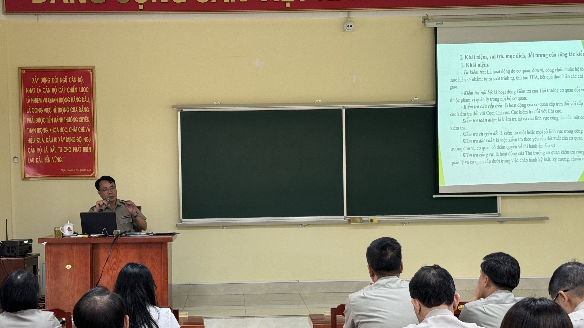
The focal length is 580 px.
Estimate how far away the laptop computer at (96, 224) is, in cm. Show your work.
Edges: (80, 223), (116, 223)
True size ≈ 31.2 cm
Size in the image = 116 − 80 = 36 px
Depth = focal length × true size / size in the image = 580 × 31.2 / 36 = 502.7 cm
